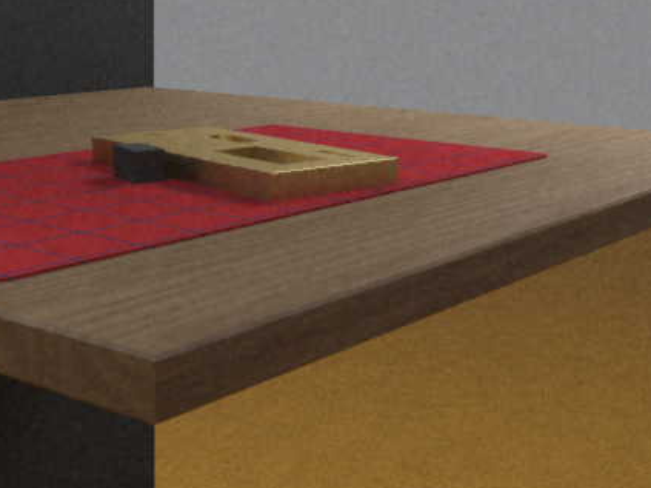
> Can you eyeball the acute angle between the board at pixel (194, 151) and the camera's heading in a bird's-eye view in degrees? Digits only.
43
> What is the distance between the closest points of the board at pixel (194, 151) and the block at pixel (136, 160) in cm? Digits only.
0.4
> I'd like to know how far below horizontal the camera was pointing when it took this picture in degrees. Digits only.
12
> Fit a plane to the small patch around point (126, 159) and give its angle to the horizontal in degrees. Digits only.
89
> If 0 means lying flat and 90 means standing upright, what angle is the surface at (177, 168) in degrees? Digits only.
90
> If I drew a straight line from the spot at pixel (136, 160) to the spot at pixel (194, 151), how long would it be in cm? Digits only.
4.8
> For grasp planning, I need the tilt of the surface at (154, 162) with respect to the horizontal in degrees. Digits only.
90
